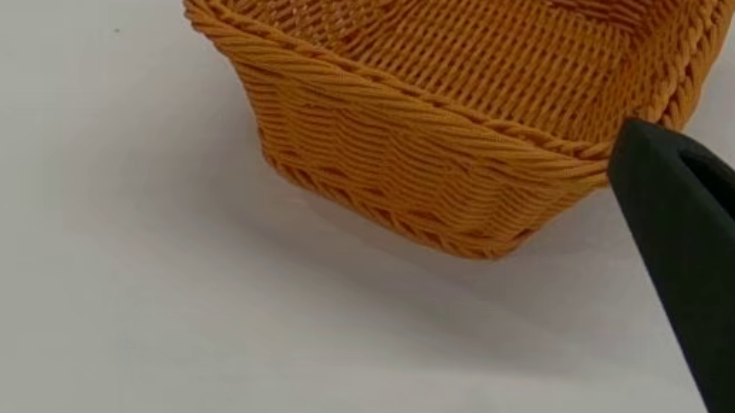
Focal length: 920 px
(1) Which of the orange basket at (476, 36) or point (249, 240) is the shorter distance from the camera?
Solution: Point (249, 240).
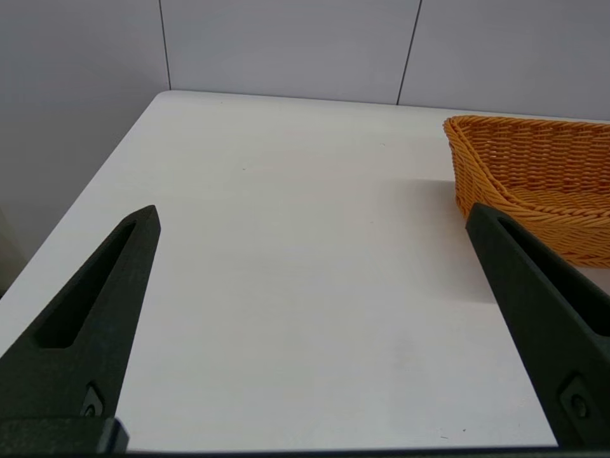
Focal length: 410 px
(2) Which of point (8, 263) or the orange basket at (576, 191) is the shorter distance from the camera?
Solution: The orange basket at (576, 191).
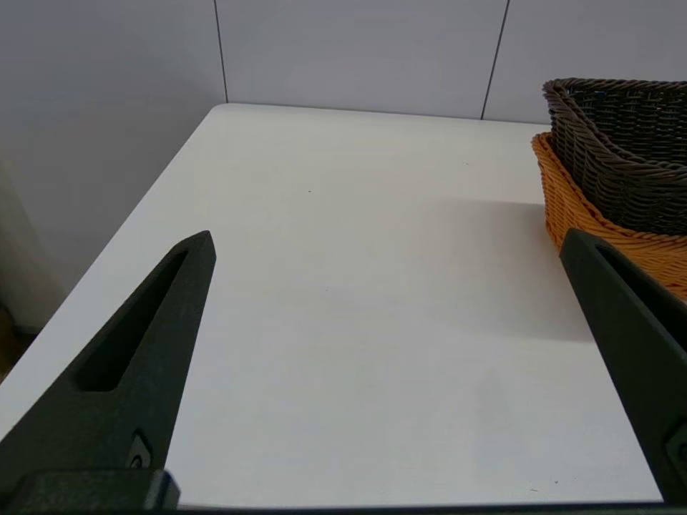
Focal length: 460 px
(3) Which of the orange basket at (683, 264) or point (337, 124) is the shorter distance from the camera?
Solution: The orange basket at (683, 264).
